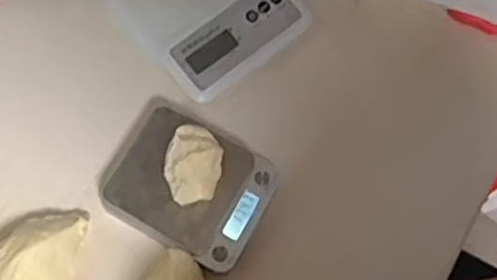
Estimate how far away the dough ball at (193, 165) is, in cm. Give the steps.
Edge pixels: (193, 123), (193, 204)
Real span ≈ 6.7 cm
Span in the image = 204 - 123 = 81 px
Focal length ≈ 690 px
Depth = focal length · real span / span in the image = 690 · 6.7 / 81 = 57.1 cm
